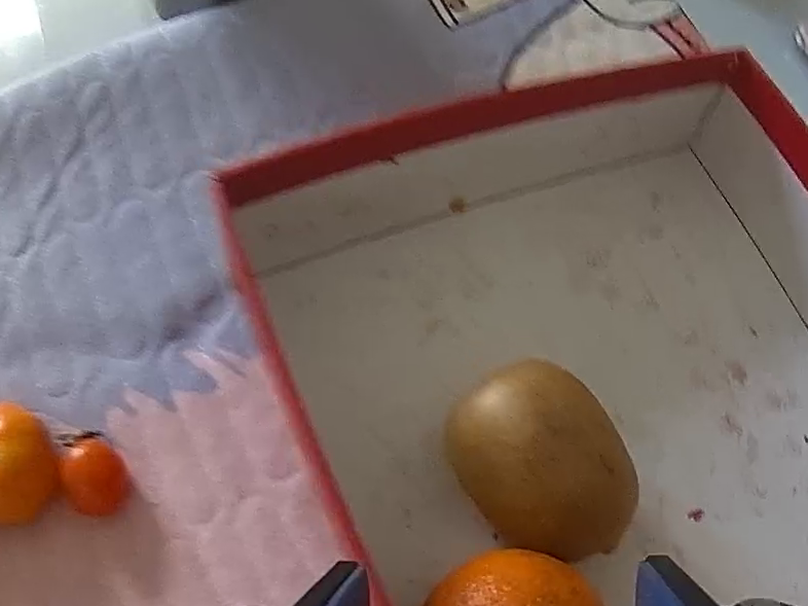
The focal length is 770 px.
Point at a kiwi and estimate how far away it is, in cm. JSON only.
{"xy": [530, 443], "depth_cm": 22.6}
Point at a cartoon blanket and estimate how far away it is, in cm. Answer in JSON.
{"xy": [34, 248], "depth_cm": 26.2}
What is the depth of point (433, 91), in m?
0.326
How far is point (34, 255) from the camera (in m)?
0.261
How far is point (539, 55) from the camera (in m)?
0.345
